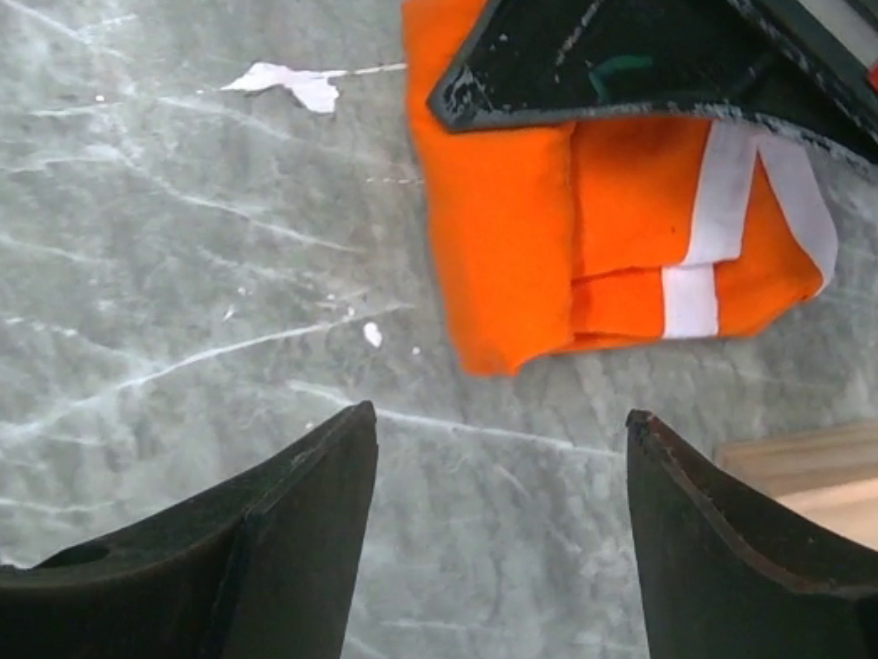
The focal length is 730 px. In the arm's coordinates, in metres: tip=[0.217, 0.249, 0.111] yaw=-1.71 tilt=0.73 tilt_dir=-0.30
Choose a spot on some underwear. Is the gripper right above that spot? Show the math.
Underwear: at (633, 231)
Where the gripper would land: (472, 361)
Offset right in the image: about 0.050 m
Offset up in the image: about 0.038 m
Image right, in the arm's axes = (cos(yaw), sin(yaw)) = (cos(-1.71), sin(-1.71)) = (-0.139, -0.990)
Image up, in the arm's axes = (-sin(yaw), cos(yaw)) = (0.990, -0.139)
Move = offset right * image right + offset up * image up = 0.050 * (-0.139, -0.990) + 0.038 * (0.990, -0.139) = (0.031, -0.055) m
Goal = tip + move = (0.217, 0.249) + (0.031, -0.055) = (0.248, 0.194) m
Distance to move = sqrt(0.031^2 + (-0.055)^2) = 0.063 m
Lined up (within 0.02 m)? 0.063 >= 0.02, so no
